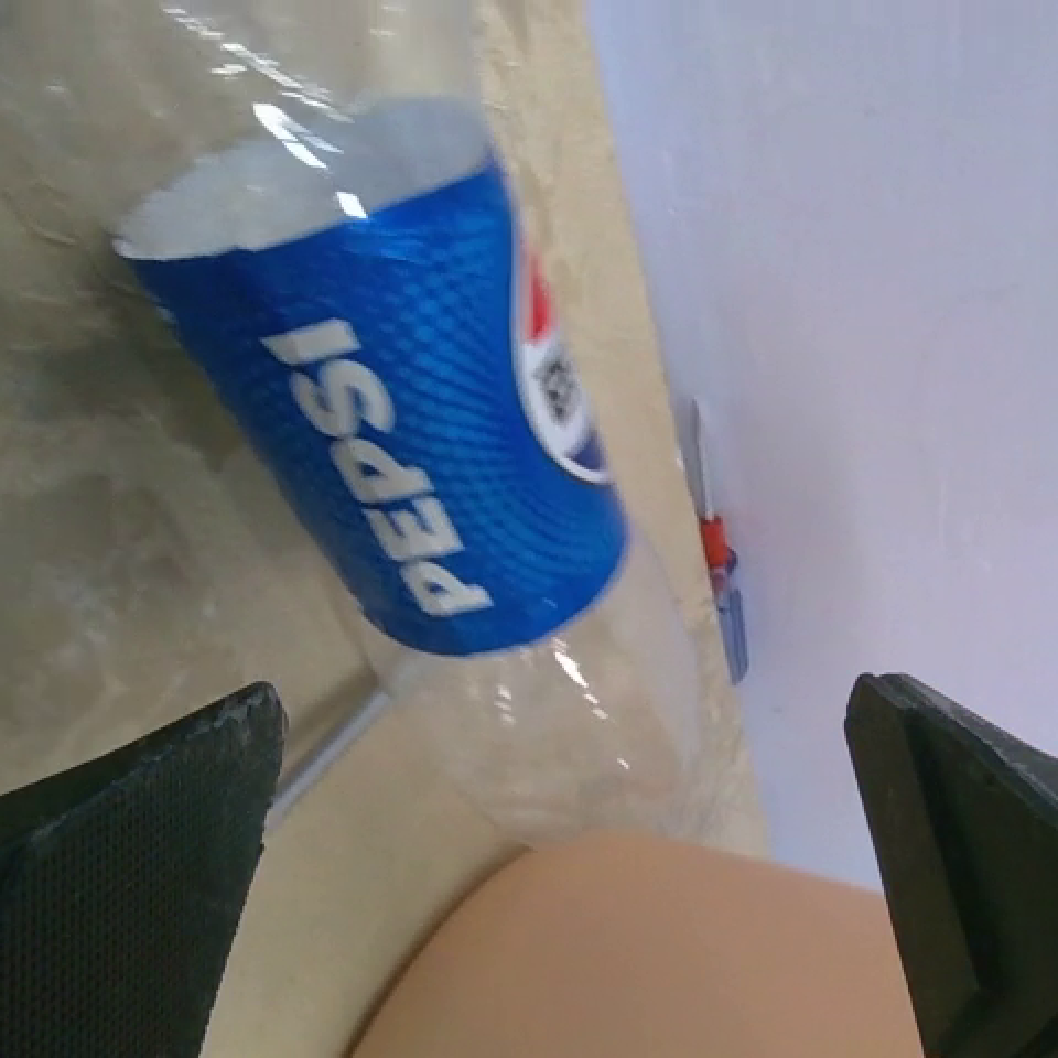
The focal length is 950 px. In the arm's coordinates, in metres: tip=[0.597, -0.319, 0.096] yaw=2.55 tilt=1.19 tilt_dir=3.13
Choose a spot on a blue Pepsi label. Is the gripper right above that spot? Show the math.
Blue Pepsi label: pixel (366, 331)
Going straight down, the gripper lands at: (444, 658)
Gap right in the image ~ -0.022 m
Gap up in the image ~ 0.055 m
Image right, in the arm's axes = (cos(yaw), sin(yaw)) = (cos(2.55), sin(2.55)) = (-0.830, 0.558)
Image up, in the arm's axes = (-sin(yaw), cos(yaw)) = (-0.558, -0.830)
Move = gap right * image right + gap up * image up = -0.022 * (-0.830, 0.558) + 0.055 * (-0.558, -0.830) = (-0.012, -0.058) m
Target = tip + move = (0.597, -0.319) + (-0.012, -0.058) = (0.585, -0.377) m
Length of the move = sqrt((-0.012)**2 + (-0.058)**2) = 0.059 m
Lined up (within 0.02 m)? 0.059 >= 0.02, so no
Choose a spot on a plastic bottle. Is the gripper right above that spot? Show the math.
Plastic bottle: pixel (327, 258)
Going straight down, the gripper lands at: (444, 658)
Gap right in the image ~ -0.026 m
Gap up in the image ~ 0.064 m
Image right, in the arm's axes = (cos(yaw), sin(yaw)) = (cos(2.55), sin(2.55)) = (-0.830, 0.558)
Image up, in the arm's axes = (-sin(yaw), cos(yaw)) = (-0.558, -0.830)
Move = gap right * image right + gap up * image up = -0.026 * (-0.830, 0.558) + 0.064 * (-0.558, -0.830) = (-0.014, -0.068) m
Target = tip + move = (0.597, -0.319) + (-0.014, -0.068) = (0.583, -0.387) m
Length of the move = sqrt((-0.014)**2 + (-0.068)**2) = 0.069 m
Lined up (within 0.02 m)? 0.069 >= 0.02, so no
